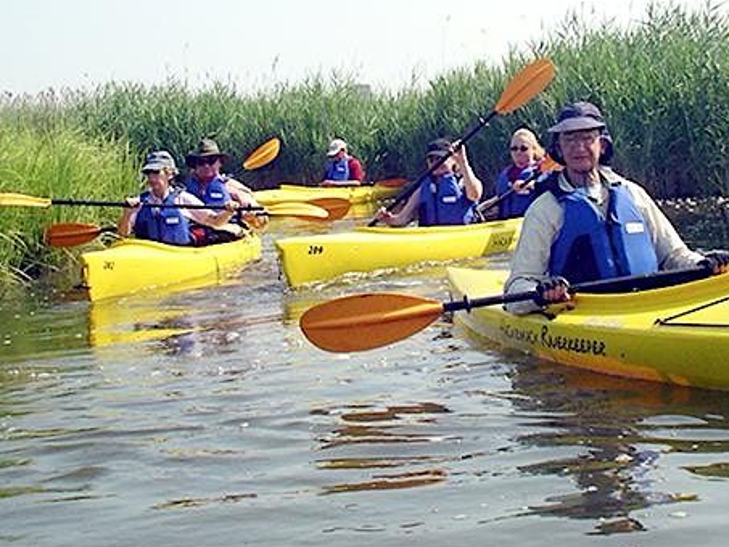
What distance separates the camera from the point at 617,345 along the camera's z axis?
5804 millimetres

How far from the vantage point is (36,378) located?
273 inches

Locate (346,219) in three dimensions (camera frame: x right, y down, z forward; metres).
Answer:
(-0.22, -0.69, 17.12)

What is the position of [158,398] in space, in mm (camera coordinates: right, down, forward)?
(-949, 575, 6307)

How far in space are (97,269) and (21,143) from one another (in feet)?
8.64

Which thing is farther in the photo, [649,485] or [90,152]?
[90,152]

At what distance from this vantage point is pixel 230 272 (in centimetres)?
1100

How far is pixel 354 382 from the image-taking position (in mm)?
6486

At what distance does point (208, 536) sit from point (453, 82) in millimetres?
14631

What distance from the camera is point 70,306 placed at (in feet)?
31.2

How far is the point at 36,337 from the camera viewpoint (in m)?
8.25

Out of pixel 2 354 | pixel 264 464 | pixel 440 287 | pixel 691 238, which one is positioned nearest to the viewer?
pixel 264 464

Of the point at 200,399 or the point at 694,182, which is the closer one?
the point at 200,399

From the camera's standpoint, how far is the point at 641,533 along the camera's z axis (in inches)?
154

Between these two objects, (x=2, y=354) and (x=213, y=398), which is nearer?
(x=213, y=398)

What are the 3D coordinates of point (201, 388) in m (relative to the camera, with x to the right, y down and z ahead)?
(-0.77, 0.55, 6.49)

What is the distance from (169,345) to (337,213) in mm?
4936

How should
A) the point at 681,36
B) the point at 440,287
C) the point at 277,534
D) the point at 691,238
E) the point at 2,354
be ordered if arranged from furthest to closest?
1. the point at 681,36
2. the point at 691,238
3. the point at 440,287
4. the point at 2,354
5. the point at 277,534

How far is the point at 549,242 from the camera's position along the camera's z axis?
6.21m

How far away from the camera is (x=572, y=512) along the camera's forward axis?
4.18m

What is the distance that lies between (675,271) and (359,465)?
1.83 meters

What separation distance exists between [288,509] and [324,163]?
1625 cm

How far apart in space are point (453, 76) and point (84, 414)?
43.2 feet
